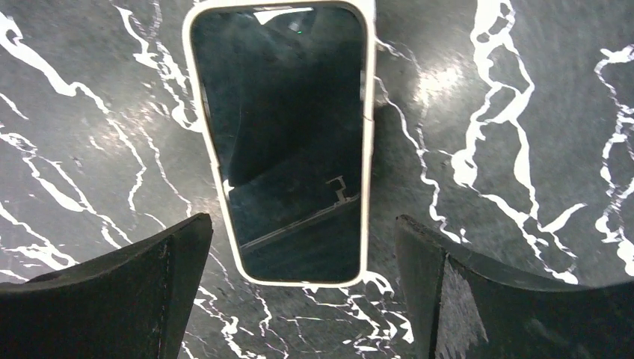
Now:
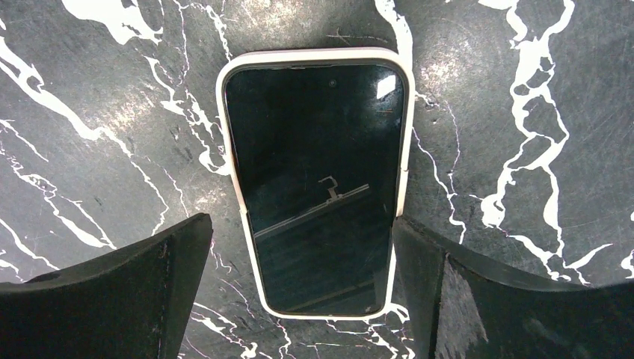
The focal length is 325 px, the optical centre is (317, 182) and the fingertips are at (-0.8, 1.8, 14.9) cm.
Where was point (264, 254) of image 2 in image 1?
[237, 213]
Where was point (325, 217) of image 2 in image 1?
[296, 173]
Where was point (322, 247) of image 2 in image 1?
[295, 205]
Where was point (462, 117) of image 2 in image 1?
[426, 66]
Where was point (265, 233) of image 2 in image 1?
[238, 192]
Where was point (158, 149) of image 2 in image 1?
[133, 104]
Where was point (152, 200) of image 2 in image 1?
[129, 160]
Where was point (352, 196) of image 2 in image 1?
[320, 149]
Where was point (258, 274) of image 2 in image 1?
[233, 237]
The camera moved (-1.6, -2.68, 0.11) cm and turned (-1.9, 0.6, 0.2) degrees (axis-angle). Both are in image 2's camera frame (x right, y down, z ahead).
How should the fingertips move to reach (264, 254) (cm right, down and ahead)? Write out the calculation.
In image 1: (237, 213)
Lens distortion: small
With the camera's turn undone = (237, 213) rotated by (1.9, -0.6, -0.2) degrees = (234, 203)
Parallax in y = 203 − 254 = -51 px
Pixels from centre = 203 − 182 = 21 px
Depth = (focal length × move down − pixels from centre × move ahead) ÷ parallax = (325 × (-2.68) − 21 × 0.11) ÷ (-51) = (-871 − 2.31) ÷ (-51) = -873.31 ÷ (-51) = 17.1 cm
Right of the camera = (x − centre x) × depth ÷ focal length = (264 − 317) × 17.1 ÷ 325 = -2.8 cm
Down from the camera = (y − centre y) × depth ÷ focal length = (254 − 182) × 17.1 ÷ 325 = 3.8 cm
From the fingertips = (right, down, depth) − fingertips = (-2.8, 3.8, 17.1) − (-0.8, 1.8, 14.9) = (-2.0, 2.0, 2.2) cm
Is that point where the fingertips would close? no
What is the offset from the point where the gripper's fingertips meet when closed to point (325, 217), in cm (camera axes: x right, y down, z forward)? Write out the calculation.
In image 1: (296, 173)
Lens distortion: small
With the camera's turn undone = (296, 173) rotated by (1.9, -0.6, -0.2) degrees = (292, 162)
Parallax in y = 162 − 217 = -55 px
Pixels from centre = 162 − 182 = -20 px
Depth = (focal length × move down − pixels from centre × move ahead) ÷ parallax = (325 × (-2.68) − (-20) × 0.11) ÷ (-55) = (-871 − (-2.2)) ÷ (-55) = -868.8 ÷ (-55) = 15.8 cm
Right of the camera = (x − centre x) × depth ÷ focal length = (325 − 317) × 15.8 ÷ 325 = 0.4 cm
Down from the camera = (y − centre y) × depth ÷ focal length = (217 − 182) × 15.8 ÷ 325 = 1.7 cm
From the fingertips = (right, down, depth) − fingertips = (0.4, 1.7, 15.8) − (-0.8, 1.8, 14.9) = (1.2, -0.1, 0.9) cm
Is that point where the fingertips would close? maybe
